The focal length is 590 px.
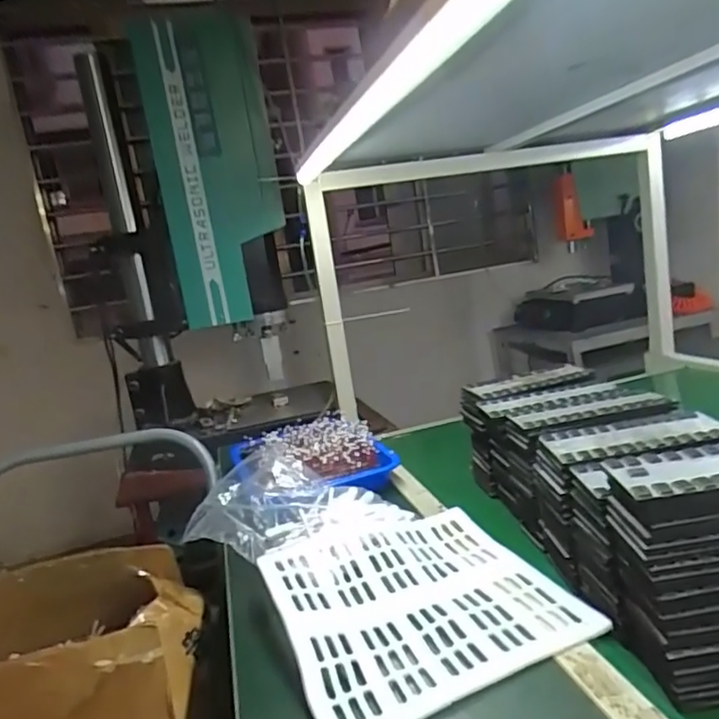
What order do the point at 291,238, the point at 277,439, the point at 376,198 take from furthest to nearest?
1. the point at 376,198
2. the point at 291,238
3. the point at 277,439

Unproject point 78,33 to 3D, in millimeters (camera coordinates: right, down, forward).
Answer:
(-941, -1094, 1995)

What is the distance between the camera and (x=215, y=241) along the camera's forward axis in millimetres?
1536

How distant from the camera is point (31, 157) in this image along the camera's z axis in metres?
2.105

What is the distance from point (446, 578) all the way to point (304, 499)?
276 mm

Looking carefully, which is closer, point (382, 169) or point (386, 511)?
point (386, 511)

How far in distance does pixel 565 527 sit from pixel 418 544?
0.687 feet

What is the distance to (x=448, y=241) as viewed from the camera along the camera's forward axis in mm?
2484

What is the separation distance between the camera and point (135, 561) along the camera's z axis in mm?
1037

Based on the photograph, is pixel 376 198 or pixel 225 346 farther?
pixel 376 198

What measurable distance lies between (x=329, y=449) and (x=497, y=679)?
53.1 centimetres

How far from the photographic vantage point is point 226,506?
0.889 meters

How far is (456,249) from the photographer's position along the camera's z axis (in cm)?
242.1

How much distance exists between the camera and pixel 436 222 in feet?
7.864

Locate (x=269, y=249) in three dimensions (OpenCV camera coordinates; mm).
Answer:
(-236, -287, 1544)

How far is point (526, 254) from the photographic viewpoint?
7.980 feet

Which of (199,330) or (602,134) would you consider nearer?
(602,134)

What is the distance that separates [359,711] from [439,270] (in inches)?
81.62

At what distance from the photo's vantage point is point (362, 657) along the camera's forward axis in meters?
0.585

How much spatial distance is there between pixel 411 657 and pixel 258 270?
1143 mm

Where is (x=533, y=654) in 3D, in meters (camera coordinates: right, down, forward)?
(0.166, 0.281, 0.553)

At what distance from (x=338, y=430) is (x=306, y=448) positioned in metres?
0.102

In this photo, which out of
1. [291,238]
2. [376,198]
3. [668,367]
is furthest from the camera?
[376,198]
